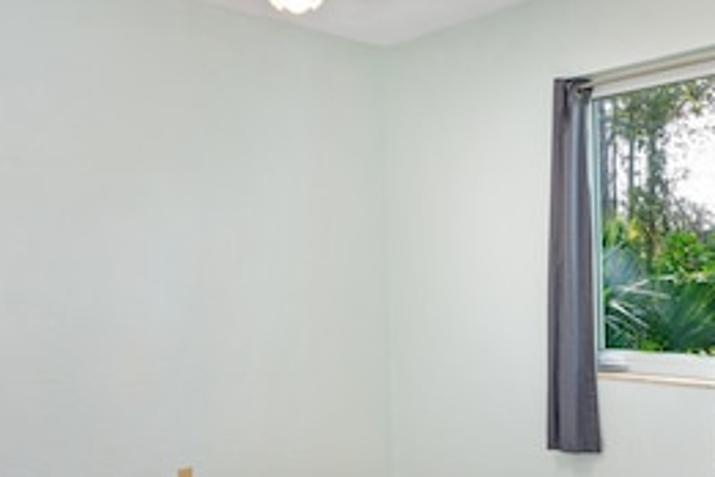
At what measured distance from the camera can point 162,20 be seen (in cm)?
386

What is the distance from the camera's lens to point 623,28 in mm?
3684

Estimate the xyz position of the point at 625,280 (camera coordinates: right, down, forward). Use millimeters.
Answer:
(1197, 195, 3820)

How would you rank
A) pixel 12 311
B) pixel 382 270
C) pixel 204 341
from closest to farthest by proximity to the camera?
pixel 12 311 → pixel 204 341 → pixel 382 270

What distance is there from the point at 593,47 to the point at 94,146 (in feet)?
7.24

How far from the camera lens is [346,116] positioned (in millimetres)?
4611

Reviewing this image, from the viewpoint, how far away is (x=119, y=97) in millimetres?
3697

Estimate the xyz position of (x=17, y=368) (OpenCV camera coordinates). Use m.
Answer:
(-1.35, 0.52, 3.31)

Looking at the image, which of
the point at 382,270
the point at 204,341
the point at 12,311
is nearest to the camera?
the point at 12,311

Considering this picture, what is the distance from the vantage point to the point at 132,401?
12.0ft

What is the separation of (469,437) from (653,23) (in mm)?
2123

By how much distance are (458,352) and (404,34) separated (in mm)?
1704

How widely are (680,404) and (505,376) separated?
0.90 meters

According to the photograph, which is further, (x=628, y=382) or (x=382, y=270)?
(x=382, y=270)

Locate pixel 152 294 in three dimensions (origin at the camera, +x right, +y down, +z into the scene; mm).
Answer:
(-919, 254, 3745)

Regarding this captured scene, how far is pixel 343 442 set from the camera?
4.45 meters

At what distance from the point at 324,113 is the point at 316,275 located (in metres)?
0.86

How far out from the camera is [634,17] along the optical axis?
12.0 ft

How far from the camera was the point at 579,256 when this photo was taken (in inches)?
149

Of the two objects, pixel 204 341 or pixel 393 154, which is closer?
pixel 204 341

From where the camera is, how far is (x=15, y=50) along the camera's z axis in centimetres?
339

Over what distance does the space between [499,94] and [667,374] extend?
60.3 inches

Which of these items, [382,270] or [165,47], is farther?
[382,270]
